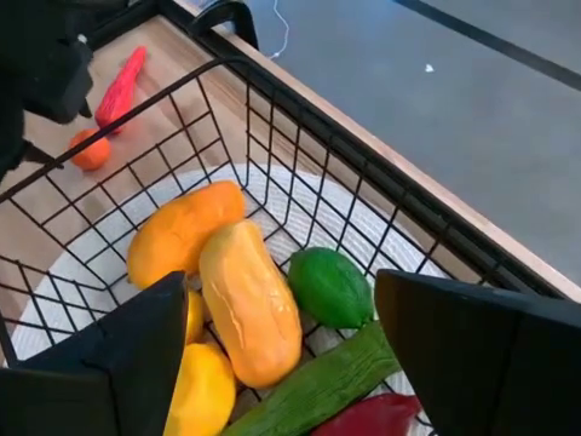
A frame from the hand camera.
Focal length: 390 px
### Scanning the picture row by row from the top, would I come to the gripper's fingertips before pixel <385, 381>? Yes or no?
Yes.

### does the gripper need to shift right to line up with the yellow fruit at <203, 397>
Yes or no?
No

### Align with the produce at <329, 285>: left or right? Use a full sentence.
Measured against the claw, the produce at <329, 285> lies right.

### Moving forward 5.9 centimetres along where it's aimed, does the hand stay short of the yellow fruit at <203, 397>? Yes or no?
Yes

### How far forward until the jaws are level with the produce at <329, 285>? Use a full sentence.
The remaining forward travel before the fingers are even with the produce at <329, 285> is 142 millimetres.

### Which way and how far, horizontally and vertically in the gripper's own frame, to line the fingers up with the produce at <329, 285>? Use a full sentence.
The sideways and vertical offset from the gripper's axis to the produce at <329, 285> is 46 millimetres right and 82 millimetres down.

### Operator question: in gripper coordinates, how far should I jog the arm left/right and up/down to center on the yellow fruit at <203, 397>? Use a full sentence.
To line the gripper up with the yellow fruit at <203, 397> in its own frame, it should move 38 millimetres left and 135 millimetres down.

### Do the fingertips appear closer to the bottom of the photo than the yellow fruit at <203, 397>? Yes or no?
No.

